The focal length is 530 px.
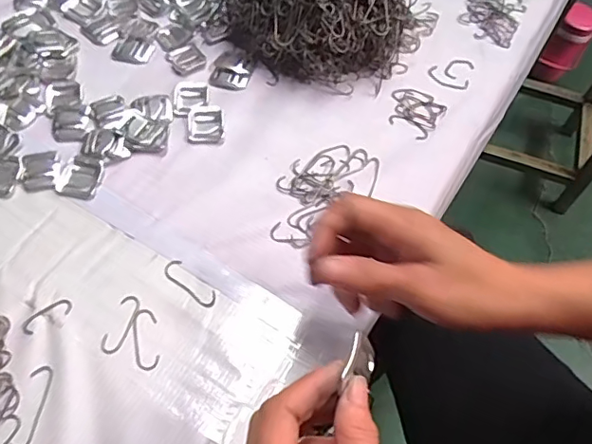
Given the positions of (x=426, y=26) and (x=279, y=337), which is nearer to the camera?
(x=279, y=337)

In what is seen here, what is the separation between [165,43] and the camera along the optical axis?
0.511 m

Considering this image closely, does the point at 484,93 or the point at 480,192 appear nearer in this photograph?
the point at 484,93

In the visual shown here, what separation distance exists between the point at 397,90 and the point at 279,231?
0.622 feet

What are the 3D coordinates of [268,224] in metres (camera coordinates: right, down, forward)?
(-0.021, 0.002, 0.416)

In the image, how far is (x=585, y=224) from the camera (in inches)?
57.12

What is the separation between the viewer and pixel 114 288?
0.382 metres

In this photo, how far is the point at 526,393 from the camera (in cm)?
45.6

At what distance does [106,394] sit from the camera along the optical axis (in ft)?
1.130

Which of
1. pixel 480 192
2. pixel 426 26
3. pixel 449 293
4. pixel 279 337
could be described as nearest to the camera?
pixel 449 293

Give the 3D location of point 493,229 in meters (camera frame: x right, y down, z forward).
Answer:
(0.546, 0.020, 1.464)

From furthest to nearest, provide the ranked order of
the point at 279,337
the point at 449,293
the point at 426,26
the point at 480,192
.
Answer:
the point at 480,192 > the point at 426,26 > the point at 279,337 > the point at 449,293

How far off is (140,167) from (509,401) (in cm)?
36.7

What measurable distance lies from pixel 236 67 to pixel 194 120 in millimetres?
69

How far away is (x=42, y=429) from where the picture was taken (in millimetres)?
333

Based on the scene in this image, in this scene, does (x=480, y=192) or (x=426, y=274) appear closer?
(x=426, y=274)

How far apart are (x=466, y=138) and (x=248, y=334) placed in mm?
263

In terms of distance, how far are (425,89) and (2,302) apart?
15.63 inches

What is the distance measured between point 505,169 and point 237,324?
1.164 meters

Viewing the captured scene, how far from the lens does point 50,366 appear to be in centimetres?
35.3

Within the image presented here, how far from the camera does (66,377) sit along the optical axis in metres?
0.350

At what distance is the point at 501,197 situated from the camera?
1437 mm

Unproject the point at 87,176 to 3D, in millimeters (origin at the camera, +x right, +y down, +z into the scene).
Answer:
(-168, -36, 426)
